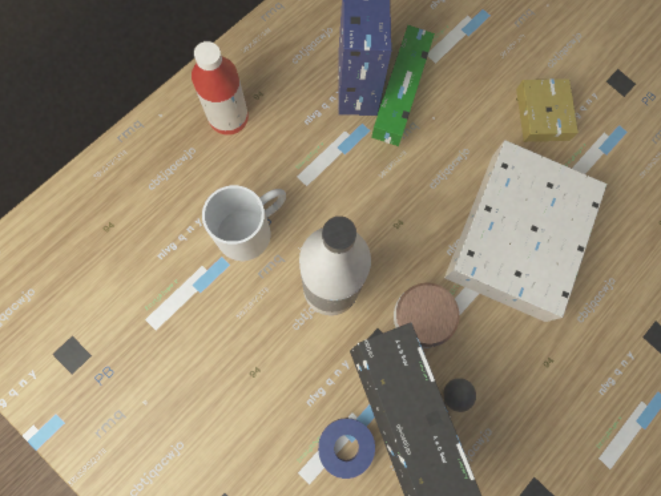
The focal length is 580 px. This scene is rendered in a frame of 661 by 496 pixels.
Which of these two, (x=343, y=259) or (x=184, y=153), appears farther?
(x=184, y=153)

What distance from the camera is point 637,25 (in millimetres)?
900

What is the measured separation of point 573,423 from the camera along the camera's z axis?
75.7cm

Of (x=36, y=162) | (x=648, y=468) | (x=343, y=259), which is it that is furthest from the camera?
(x=36, y=162)

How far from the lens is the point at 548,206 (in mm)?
763

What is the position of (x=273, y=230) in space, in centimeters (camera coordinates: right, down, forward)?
(-7.9, -2.4, 80.8)

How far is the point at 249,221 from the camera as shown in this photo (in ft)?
2.646

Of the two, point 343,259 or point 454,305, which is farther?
point 454,305

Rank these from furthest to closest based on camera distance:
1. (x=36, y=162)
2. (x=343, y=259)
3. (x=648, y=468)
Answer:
(x=36, y=162) > (x=648, y=468) > (x=343, y=259)

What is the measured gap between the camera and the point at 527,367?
773mm

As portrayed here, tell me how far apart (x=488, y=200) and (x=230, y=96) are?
1.194ft

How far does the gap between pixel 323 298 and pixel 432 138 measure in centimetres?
34.2

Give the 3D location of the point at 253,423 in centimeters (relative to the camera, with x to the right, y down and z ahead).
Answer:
(-9.9, 22.5, 75.0)

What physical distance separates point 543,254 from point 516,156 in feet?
0.464

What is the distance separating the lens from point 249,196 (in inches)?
28.95

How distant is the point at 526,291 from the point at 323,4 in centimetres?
53.3

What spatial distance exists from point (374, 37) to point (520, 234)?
0.316 m

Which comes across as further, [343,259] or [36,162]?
[36,162]

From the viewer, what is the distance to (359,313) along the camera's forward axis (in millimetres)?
785

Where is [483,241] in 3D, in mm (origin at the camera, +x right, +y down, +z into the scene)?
(202, -9, 749)

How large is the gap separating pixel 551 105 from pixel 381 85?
267mm

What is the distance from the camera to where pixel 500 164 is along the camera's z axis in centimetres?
77.5

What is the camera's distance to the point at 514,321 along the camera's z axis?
2.581ft
